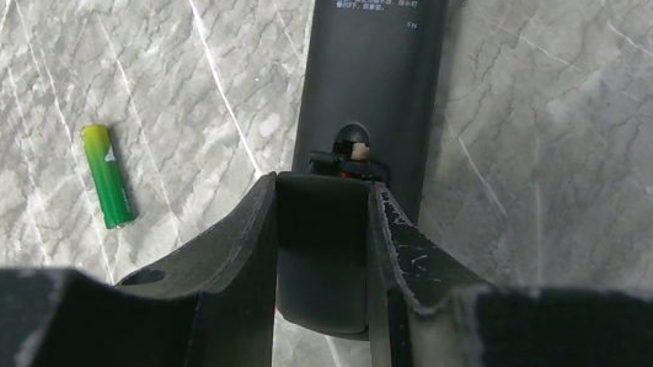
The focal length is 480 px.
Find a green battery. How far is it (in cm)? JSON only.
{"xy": [106, 169], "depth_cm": 19.5}
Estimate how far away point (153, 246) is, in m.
0.20
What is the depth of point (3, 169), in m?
0.21
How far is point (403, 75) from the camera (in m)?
0.16
